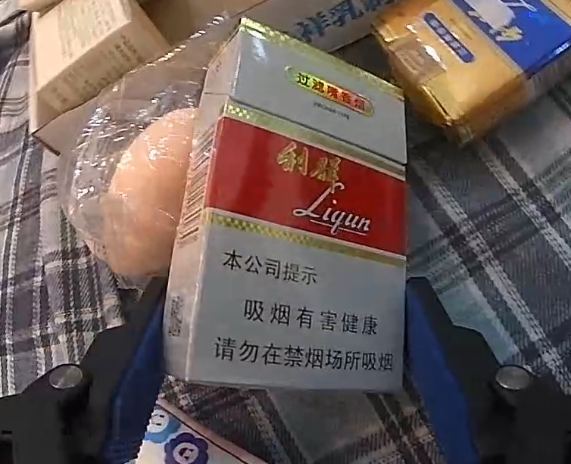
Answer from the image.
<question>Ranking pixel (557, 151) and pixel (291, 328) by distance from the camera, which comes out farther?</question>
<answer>pixel (557, 151)</answer>
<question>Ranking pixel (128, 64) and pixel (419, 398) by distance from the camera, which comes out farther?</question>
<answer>pixel (128, 64)</answer>
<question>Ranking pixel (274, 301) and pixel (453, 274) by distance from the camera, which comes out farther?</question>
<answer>pixel (453, 274)</answer>
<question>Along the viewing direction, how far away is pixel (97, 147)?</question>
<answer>134 mm</answer>
